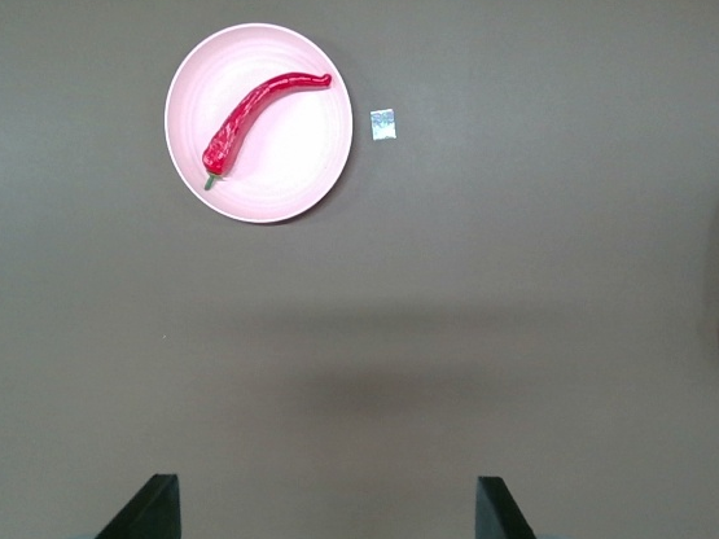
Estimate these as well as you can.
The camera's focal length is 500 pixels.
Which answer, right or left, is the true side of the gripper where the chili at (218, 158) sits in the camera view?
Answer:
left
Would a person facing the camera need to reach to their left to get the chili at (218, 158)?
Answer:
no
